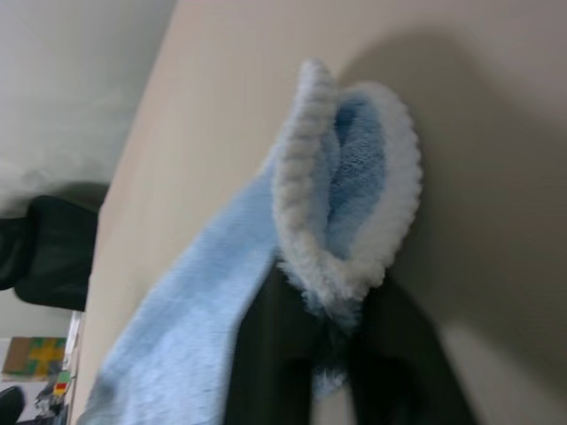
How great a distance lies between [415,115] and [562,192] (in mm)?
40

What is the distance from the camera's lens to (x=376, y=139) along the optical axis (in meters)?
0.093

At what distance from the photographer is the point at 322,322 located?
2.43 inches

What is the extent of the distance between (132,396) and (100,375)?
66 mm

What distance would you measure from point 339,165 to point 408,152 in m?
0.019

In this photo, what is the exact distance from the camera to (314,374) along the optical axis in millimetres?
58

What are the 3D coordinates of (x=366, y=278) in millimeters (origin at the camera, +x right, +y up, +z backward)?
(16, -12, -64)

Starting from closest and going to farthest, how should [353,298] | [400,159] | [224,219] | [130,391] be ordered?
1. [353,298]
2. [400,159]
3. [224,219]
4. [130,391]

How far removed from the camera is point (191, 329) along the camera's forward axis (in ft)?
0.611

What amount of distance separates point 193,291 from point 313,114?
0.413 ft

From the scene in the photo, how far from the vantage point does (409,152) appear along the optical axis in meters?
0.088

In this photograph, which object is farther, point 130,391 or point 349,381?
point 130,391

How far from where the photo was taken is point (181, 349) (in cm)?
19.5

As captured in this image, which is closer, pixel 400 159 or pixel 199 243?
pixel 400 159

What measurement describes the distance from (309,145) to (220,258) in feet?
0.312

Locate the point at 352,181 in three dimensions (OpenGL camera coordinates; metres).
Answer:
(0.020, 0.008, -0.095)

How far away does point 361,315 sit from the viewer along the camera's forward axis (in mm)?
61

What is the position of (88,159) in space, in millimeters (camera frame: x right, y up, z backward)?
(-492, 135, -897)

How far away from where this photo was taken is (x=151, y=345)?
9.03 inches

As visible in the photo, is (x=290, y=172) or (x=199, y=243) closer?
(x=290, y=172)

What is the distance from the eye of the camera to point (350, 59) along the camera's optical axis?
0.419 ft

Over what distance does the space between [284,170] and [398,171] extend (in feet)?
0.096

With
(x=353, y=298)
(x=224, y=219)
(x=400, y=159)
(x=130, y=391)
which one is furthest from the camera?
(x=130, y=391)
